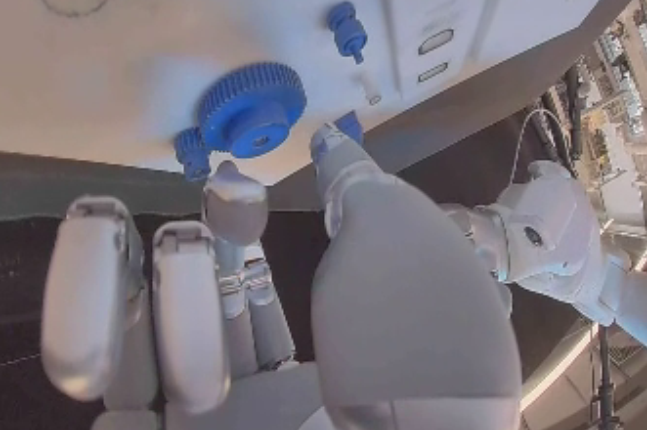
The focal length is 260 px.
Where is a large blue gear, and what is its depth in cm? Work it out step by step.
Position in the image: (247, 114)
Edges: (201, 125), (306, 95)
Size in pixels = sqrt((306 - 201)^2 + (125 - 95)^2) = 109 px
True size: about 5.6 cm
Depth = focal length * true size / size in pixels = 260 * 5.6 / 109 = 13.4 cm
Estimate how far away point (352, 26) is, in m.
0.101
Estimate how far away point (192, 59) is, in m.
0.098
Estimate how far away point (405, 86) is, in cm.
17.7
